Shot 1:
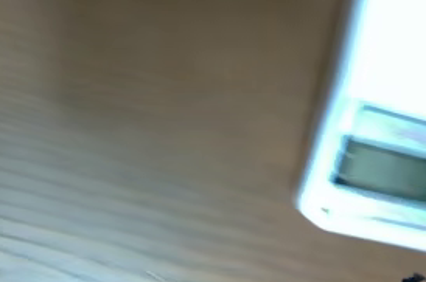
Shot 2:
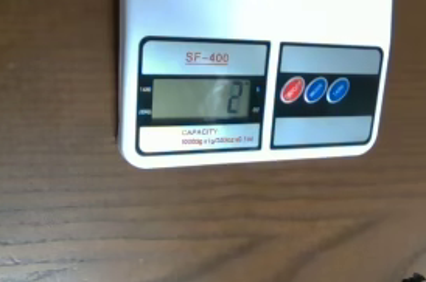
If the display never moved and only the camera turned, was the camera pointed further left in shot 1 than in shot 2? yes
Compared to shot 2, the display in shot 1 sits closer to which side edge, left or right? right
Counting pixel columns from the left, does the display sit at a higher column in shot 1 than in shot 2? yes
